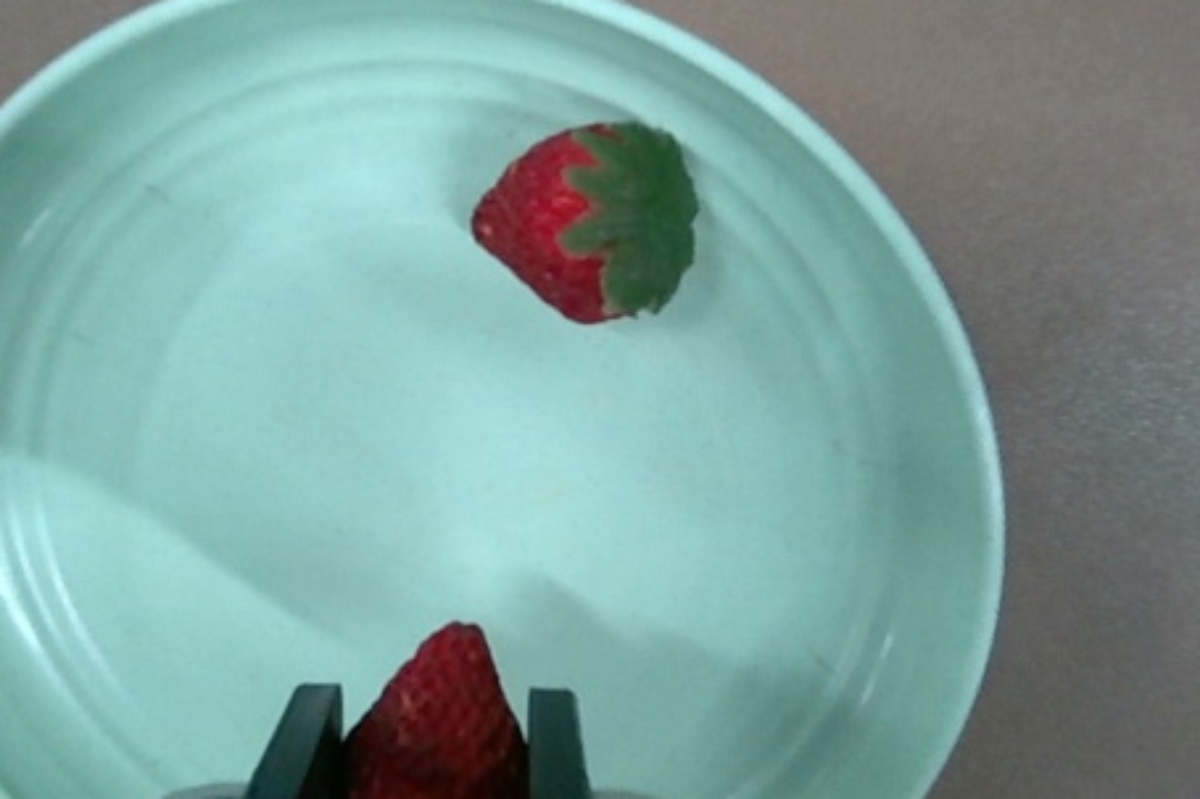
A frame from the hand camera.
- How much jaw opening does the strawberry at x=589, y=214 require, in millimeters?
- about 29 mm
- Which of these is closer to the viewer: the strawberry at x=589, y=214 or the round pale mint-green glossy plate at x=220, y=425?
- the strawberry
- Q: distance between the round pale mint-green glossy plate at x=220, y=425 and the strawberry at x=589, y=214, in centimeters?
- about 8.5 cm
